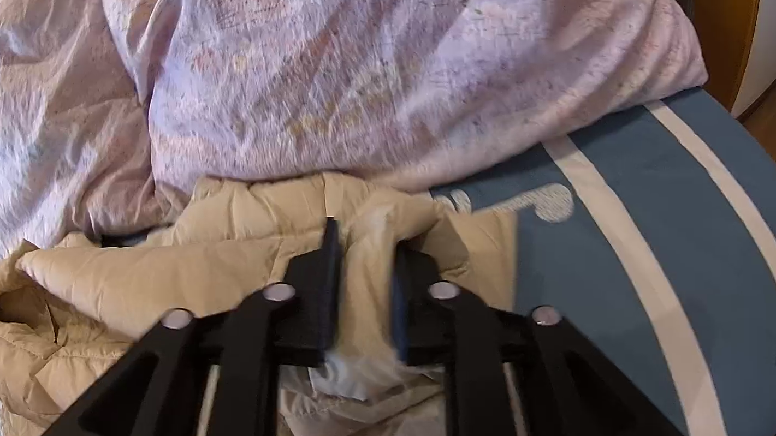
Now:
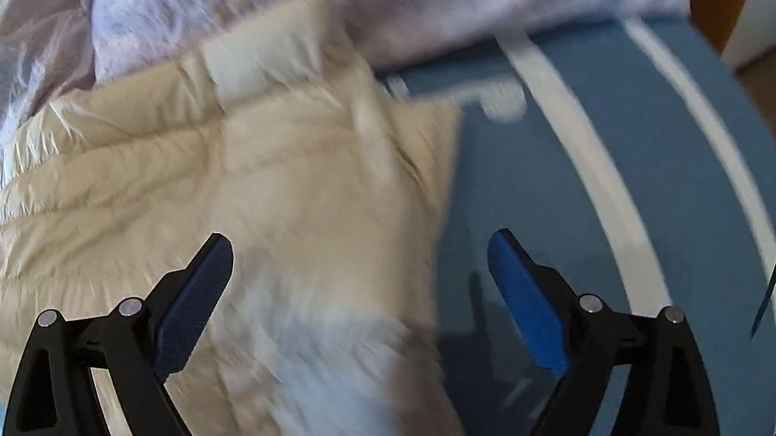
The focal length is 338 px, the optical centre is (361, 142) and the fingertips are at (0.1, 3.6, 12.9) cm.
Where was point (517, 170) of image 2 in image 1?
[568, 261]
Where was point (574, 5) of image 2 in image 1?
[610, 103]
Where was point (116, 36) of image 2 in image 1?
[178, 136]
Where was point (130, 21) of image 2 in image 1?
[195, 124]
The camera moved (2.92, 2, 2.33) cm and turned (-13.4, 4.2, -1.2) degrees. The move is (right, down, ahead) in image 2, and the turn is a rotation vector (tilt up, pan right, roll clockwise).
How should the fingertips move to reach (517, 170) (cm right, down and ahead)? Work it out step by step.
Match in image 1: (568, 261)
Lens distortion: too large to triangulate
Depth ≈ 16.8 cm
Right of the camera ≈ 8.4 cm
Down from the camera ≈ 1.5 cm
From the fingertips = (right, down, depth) − fingertips = (8.4, 1.5, 16.8) − (0.1, 3.6, 12.9) = (8.3, -2.1, 3.9) cm
Between the fingers? no
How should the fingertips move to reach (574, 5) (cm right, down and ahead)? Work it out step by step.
Match in image 1: (610, 103)
Lens distortion: too large to triangulate
Depth ≈ 18.8 cm
Right of the camera ≈ 15.0 cm
Down from the camera ≈ -9.6 cm
From the fingertips = (right, down, depth) − fingertips = (15.0, -9.6, 18.8) − (0.1, 3.6, 12.9) = (14.9, -13.2, 5.9) cm
Between the fingers? no
